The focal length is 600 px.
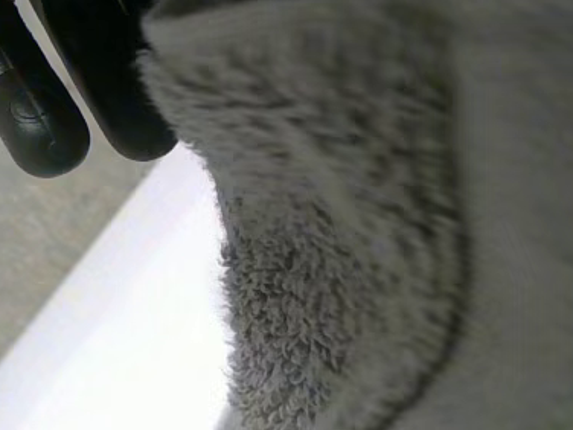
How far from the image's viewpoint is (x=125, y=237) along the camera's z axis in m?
0.436

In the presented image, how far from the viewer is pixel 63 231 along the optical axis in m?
0.502

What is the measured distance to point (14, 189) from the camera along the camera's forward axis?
0.479 metres

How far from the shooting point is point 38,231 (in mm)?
494

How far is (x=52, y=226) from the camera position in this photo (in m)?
0.498

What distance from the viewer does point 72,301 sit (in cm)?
44.0

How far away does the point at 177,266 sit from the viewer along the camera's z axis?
314 mm

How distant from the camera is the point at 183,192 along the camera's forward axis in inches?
15.49

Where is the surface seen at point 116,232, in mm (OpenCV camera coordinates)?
(-136, 14, 470)

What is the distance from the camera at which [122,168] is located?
0.509m
